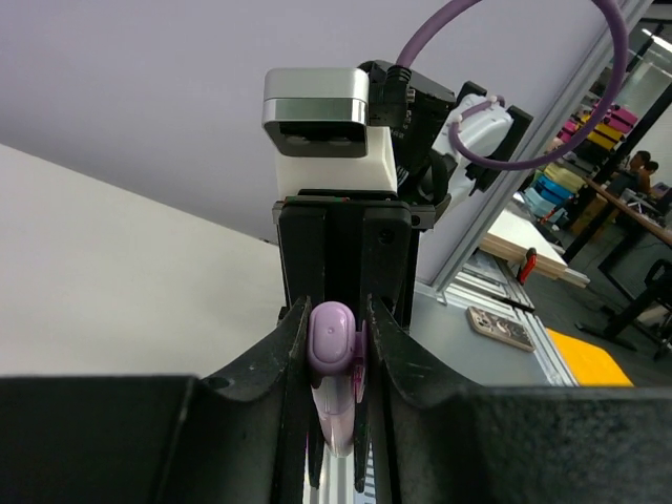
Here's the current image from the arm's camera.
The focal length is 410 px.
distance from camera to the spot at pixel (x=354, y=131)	6 inches
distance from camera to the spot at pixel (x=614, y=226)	163 inches
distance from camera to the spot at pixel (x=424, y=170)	12 inches
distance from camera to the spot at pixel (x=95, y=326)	18 inches
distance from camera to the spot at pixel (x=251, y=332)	22 inches
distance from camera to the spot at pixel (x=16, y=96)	27 inches
